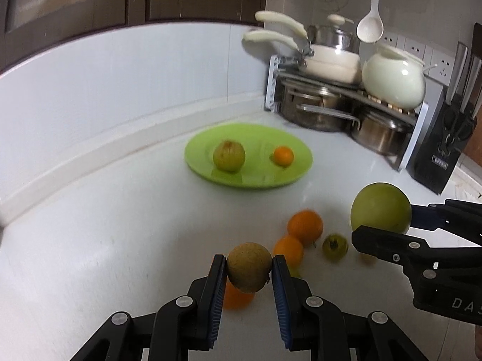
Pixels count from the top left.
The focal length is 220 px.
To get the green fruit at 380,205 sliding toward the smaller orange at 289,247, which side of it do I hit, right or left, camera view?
Right
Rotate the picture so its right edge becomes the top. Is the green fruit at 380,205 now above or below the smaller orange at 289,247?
Above
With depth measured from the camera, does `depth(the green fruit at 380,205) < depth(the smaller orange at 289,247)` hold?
Yes
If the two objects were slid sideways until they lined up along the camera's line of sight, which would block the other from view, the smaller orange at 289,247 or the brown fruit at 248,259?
The brown fruit
